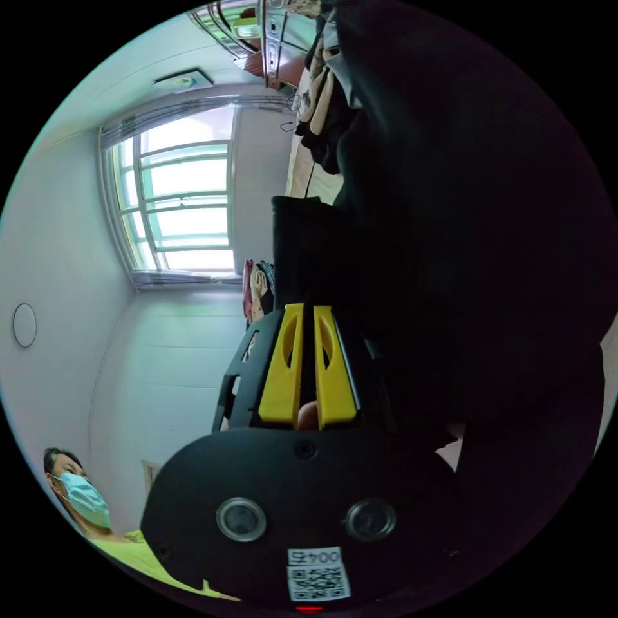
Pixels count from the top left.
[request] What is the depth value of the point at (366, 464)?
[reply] 4.1 cm.
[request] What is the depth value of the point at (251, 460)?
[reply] 4.1 cm.
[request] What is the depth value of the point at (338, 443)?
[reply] 4.7 cm.
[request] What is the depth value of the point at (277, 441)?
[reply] 4.7 cm.
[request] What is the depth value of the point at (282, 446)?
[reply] 4.6 cm.
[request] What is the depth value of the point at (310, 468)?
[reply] 4.0 cm.
